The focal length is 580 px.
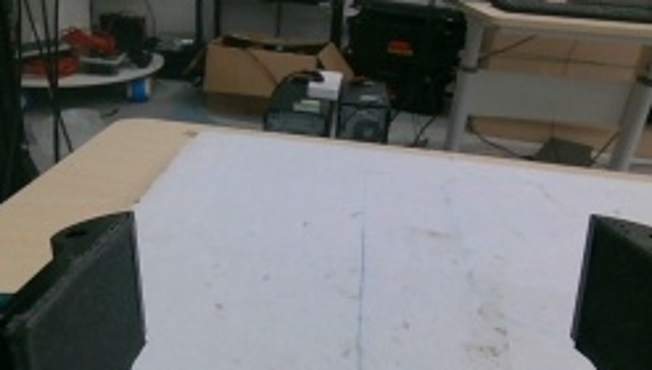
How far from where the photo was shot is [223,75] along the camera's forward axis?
2640mm

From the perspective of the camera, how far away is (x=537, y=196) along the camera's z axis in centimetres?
39.8

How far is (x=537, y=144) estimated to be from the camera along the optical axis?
8.824 feet

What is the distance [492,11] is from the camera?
1456mm

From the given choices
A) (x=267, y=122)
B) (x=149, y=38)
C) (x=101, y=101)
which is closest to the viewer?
(x=267, y=122)

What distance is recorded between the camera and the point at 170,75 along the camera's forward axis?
320.2cm

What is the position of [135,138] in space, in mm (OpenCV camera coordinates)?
(-155, -37, 462)

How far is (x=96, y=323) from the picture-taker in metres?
0.082

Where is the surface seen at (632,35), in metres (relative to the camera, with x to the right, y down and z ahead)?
(0.731, -0.355, 1.418)

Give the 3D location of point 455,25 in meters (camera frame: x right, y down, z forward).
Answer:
(0.601, -0.744, 2.754)

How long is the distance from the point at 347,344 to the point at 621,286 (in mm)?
154

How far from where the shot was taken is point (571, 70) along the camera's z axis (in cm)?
255.3

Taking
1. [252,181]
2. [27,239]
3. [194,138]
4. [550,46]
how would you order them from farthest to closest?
[550,46]
[194,138]
[252,181]
[27,239]

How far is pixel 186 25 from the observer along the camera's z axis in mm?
3299

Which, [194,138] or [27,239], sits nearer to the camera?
[27,239]

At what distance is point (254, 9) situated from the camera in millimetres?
3276

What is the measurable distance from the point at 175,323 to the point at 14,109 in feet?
3.687

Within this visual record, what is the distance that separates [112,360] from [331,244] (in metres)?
0.225

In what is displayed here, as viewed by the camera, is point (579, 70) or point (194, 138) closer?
point (194, 138)

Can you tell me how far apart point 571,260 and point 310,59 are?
229.4 cm

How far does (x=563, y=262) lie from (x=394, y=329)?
12.2cm

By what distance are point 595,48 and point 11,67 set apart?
7.435 ft

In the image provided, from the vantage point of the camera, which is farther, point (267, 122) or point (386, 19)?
point (386, 19)
